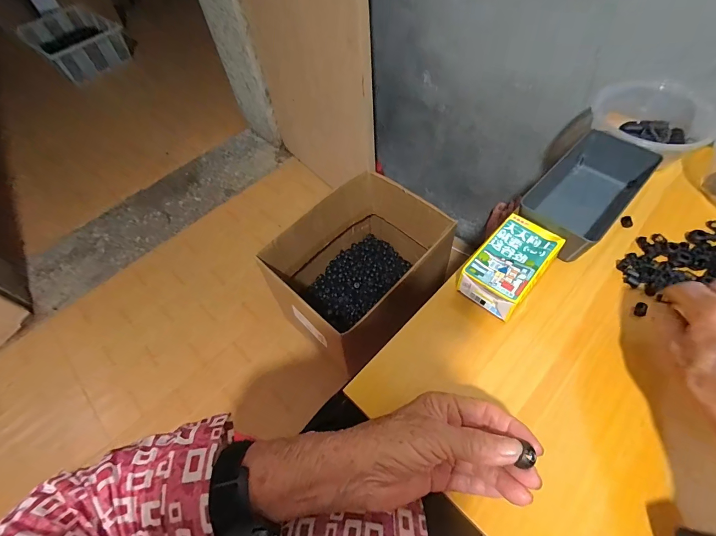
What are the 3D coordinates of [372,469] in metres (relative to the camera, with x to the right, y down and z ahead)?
(0.010, 0.137, 0.241)

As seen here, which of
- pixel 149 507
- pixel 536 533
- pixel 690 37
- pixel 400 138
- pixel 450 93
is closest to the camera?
pixel 149 507

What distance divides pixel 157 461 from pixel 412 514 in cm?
20.4

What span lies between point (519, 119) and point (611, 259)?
0.408m

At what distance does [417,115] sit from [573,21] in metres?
0.400

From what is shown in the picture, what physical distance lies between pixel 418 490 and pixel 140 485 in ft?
0.664

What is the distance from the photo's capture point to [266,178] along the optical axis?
129.5 cm

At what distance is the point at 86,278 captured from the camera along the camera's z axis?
111.8 cm

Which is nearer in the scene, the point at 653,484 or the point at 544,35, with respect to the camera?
the point at 653,484

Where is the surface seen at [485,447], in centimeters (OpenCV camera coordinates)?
(8.8, 12.4, 24.4)

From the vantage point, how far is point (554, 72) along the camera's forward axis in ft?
1.990

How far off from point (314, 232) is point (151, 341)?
1.745ft

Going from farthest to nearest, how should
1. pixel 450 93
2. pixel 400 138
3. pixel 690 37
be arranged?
pixel 400 138
pixel 450 93
pixel 690 37

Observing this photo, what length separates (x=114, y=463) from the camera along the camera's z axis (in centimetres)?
26.1

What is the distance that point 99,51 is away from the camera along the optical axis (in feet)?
6.971

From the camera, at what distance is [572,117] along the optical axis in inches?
24.19

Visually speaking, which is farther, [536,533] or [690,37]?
[690,37]

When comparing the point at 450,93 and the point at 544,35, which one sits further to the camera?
the point at 450,93

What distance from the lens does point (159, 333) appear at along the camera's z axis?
0.953 m

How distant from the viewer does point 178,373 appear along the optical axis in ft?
2.956

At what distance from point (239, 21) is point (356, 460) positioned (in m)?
1.274

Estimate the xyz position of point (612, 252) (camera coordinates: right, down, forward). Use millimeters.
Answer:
(299, -18, 416)

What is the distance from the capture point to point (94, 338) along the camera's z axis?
927 mm
